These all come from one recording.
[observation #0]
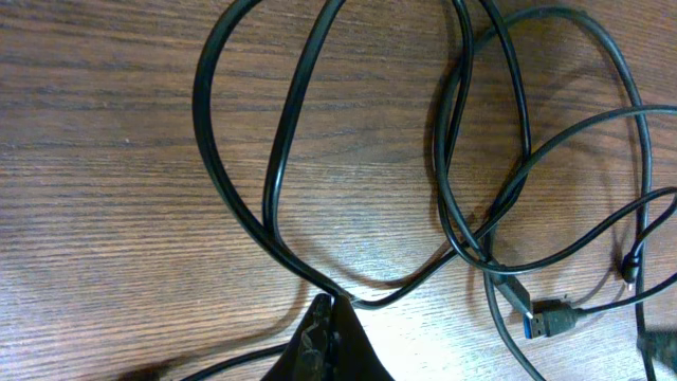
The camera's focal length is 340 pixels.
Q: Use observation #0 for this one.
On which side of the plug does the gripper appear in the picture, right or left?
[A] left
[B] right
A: A
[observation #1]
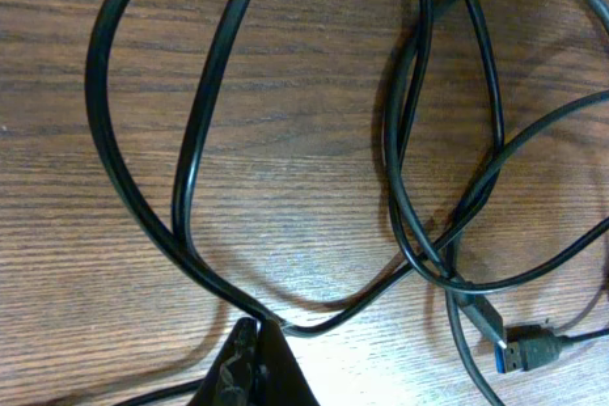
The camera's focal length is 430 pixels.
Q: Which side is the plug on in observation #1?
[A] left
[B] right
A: B
